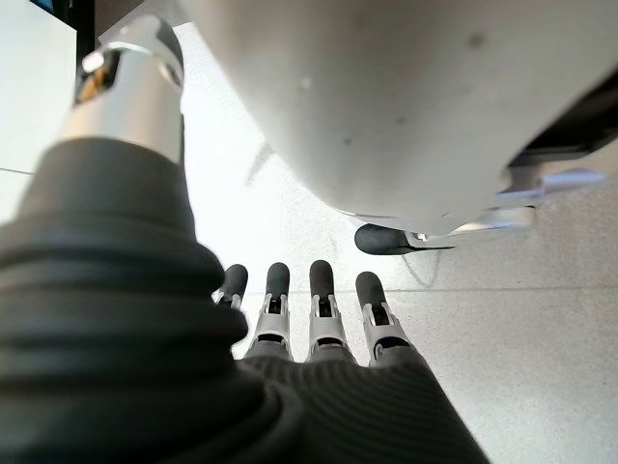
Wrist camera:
distance from camera to the spot at <524, 375> (mm)?
Answer:
The spot at <524, 375> sits about 463 mm away.
For my depth test, please say which of the spot at <598, 236> and the spot at <211, 137> is the farther object.
Answer:
My answer is the spot at <211, 137>.
The spot at <509, 289> — depth (mm)?
Answer:
Looks like 477 mm.
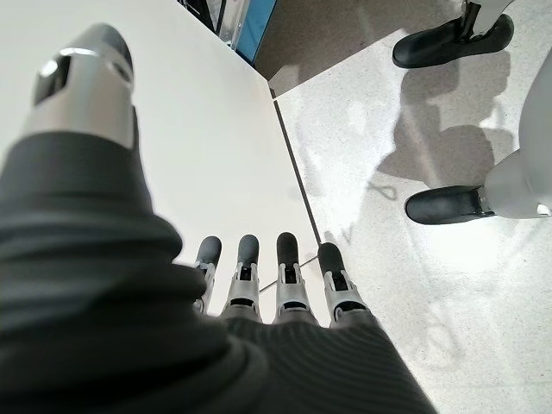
distance from camera to the spot at <454, 83> (mm)?
Answer:
The spot at <454, 83> sits about 457 mm away.
The spot at <455, 48> — depth (mm)?
Answer:
Looks like 441 mm.
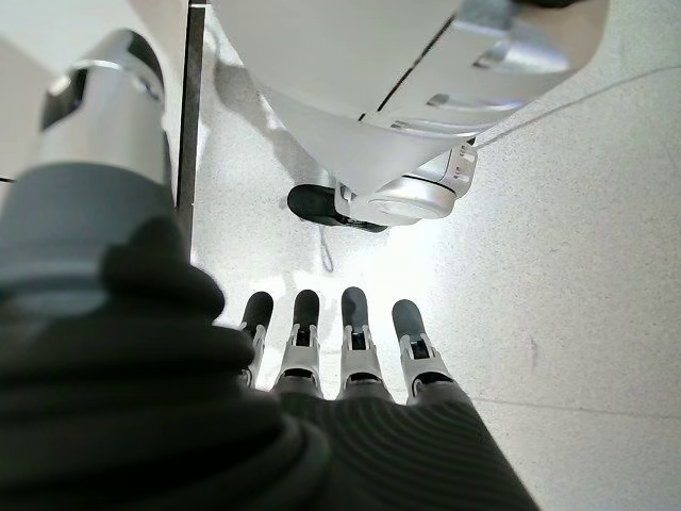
distance from camera to the spot at <150, 30> (mm)?
Answer:
The spot at <150, 30> sits about 429 mm away.
The spot at <610, 153> — depth (mm)?
Answer:
Looks like 505 mm.
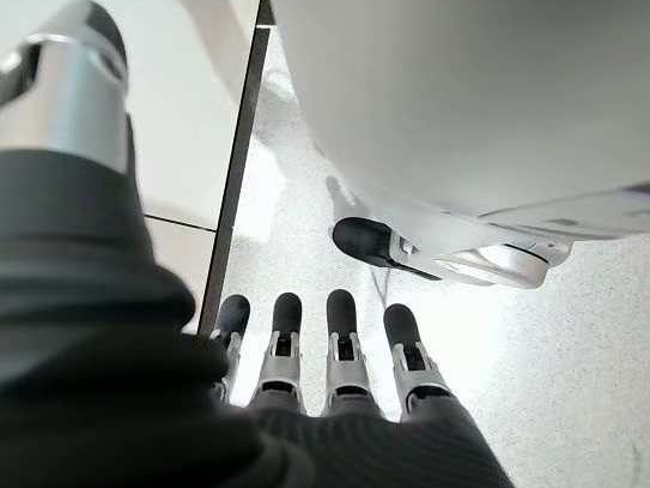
distance from camera to the spot at <145, 124> (mm)?
Answer:
The spot at <145, 124> sits about 384 mm away.
The spot at <568, 307> — depth (mm)?
Answer:
Looks like 503 mm.
